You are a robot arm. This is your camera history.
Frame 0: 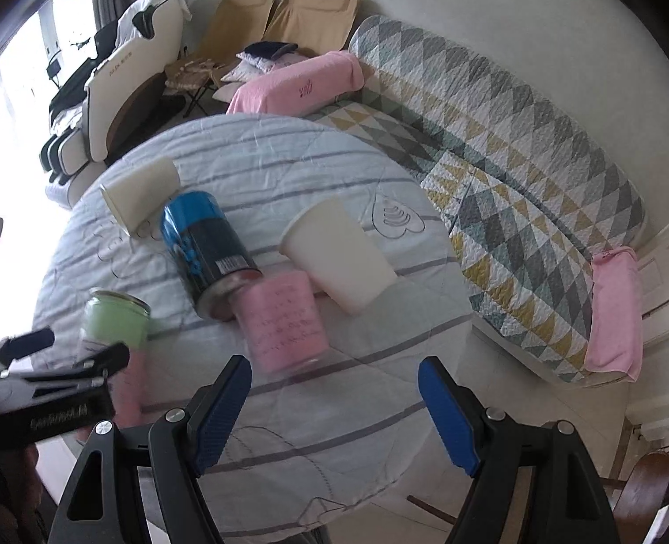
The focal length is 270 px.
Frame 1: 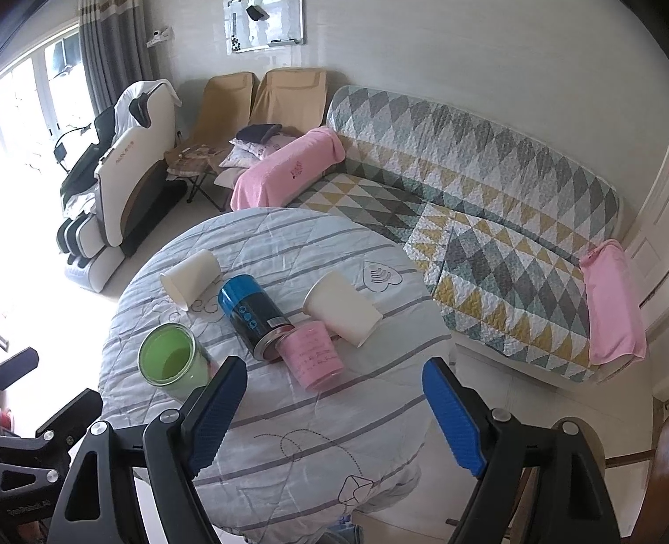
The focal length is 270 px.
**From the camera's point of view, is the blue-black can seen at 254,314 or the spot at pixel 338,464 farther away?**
the blue-black can seen at 254,314

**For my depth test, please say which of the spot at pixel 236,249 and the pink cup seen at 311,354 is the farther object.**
the spot at pixel 236,249

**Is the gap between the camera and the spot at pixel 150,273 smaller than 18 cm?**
no

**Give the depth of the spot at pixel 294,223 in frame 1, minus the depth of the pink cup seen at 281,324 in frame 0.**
33.8 cm

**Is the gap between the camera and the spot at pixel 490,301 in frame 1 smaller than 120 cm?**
yes

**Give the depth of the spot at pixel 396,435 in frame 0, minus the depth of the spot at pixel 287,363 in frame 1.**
-10.4 cm

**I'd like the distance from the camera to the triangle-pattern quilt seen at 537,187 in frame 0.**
approximately 86.7 cm

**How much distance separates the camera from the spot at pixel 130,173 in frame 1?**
approximately 125.3 cm

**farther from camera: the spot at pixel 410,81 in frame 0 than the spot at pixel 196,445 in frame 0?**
yes

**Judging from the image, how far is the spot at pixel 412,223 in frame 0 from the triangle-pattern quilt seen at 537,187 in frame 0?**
approximately 99.3 cm

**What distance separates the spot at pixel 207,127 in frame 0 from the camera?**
approximately 35.7 cm

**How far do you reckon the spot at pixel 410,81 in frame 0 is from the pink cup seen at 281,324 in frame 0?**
approximately 116.6 cm

